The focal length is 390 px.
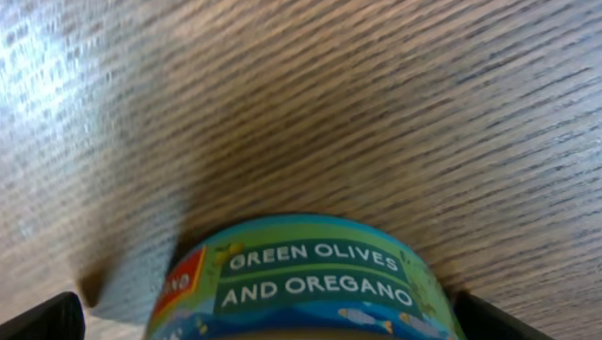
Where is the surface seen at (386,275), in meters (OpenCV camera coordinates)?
(0.016, 0.020, 0.075)

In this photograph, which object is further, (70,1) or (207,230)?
(207,230)

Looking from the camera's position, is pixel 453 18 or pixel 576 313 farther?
pixel 576 313

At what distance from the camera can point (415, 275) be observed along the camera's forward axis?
82 millimetres

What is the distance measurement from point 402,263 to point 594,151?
1.73 inches

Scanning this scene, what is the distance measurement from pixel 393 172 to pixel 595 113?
39 mm

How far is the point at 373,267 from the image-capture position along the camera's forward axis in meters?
0.075

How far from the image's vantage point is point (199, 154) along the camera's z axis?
78mm

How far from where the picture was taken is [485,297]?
0.326 feet

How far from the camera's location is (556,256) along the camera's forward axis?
94 millimetres

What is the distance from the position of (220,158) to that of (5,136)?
4.6cm

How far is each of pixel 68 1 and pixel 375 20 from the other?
54 millimetres

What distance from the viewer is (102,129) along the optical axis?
0.075 metres

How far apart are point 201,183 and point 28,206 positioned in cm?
4.2

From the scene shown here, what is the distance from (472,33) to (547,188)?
0.039 m

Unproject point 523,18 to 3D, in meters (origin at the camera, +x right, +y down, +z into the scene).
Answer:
(0.038, -0.026, 0.069)

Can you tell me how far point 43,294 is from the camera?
0.096 m

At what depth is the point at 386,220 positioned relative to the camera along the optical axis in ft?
0.286

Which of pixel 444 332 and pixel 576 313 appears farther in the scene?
pixel 576 313

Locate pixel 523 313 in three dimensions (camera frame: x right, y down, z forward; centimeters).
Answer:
(5.7, 3.7, 10.3)

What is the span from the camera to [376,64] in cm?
7.1
